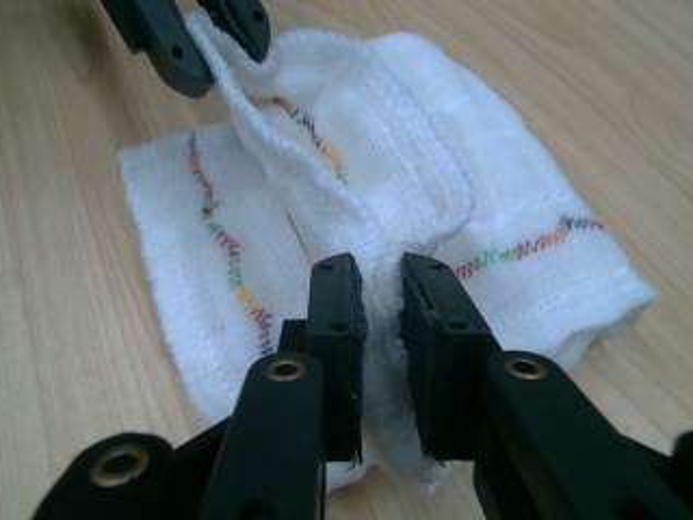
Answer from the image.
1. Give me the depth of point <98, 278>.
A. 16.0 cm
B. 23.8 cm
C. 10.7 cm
A
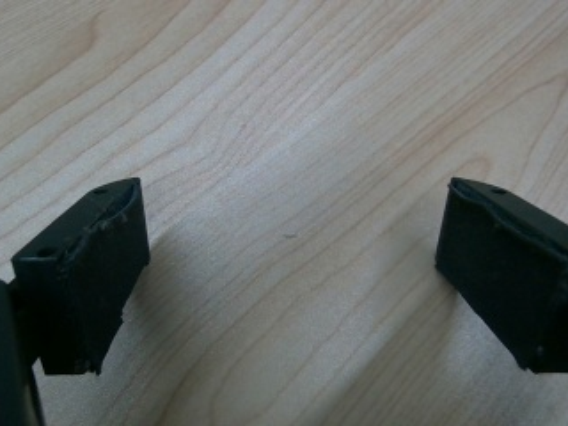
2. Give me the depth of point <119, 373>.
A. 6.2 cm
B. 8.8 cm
B
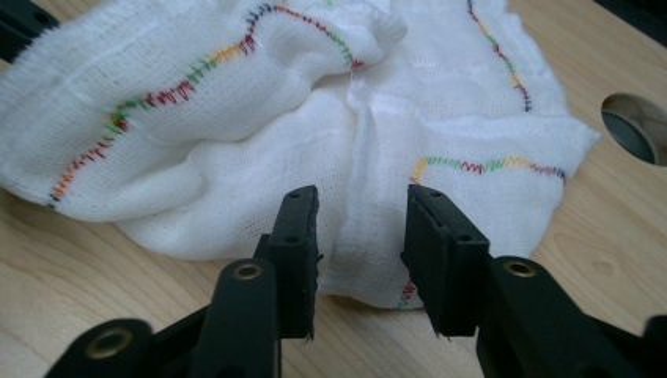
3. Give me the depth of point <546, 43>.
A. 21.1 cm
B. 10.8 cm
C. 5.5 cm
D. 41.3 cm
A
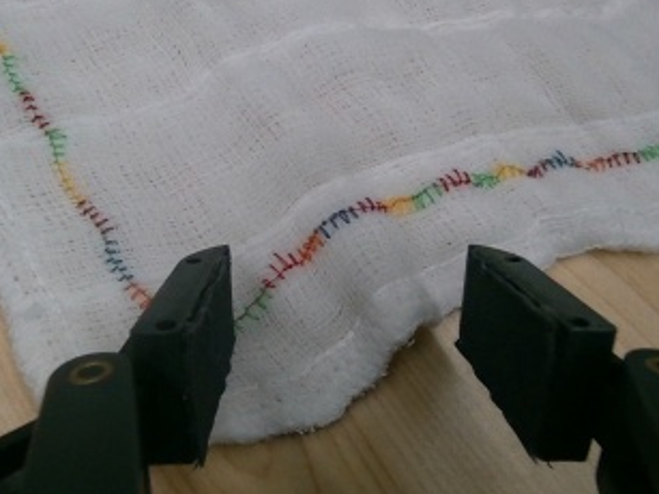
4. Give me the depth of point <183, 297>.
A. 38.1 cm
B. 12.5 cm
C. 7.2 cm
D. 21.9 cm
C
